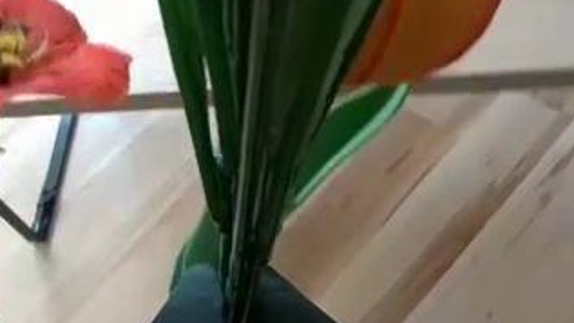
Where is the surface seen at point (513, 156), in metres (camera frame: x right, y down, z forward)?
(0.134, -0.002, 0.382)

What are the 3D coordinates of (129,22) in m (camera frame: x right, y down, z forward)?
(-0.074, -0.066, 0.272)

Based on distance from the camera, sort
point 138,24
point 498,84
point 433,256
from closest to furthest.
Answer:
point 498,84, point 138,24, point 433,256

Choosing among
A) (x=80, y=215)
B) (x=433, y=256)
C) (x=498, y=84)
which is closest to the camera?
(x=498, y=84)

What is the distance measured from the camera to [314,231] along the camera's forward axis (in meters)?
0.367

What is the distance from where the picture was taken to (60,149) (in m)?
0.422

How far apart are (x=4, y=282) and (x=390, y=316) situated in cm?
24.9

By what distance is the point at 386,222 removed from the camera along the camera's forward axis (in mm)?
366

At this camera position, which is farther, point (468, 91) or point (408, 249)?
point (408, 249)

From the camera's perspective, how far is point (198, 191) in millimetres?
392

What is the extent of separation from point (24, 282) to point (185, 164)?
13.6 centimetres

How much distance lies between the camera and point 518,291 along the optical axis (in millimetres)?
337

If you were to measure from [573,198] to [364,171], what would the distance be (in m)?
0.116

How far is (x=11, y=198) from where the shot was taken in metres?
0.403

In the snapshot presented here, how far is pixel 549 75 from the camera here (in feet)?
0.769

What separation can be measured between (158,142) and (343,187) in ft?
0.446

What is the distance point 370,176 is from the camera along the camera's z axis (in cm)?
38.4

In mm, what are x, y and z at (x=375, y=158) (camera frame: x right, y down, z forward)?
(55, -1, 392)

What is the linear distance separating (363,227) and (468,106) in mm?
110

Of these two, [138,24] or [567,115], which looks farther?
[567,115]

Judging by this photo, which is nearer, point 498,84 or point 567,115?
point 498,84

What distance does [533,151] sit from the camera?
0.382 meters

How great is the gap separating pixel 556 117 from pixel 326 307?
187 millimetres
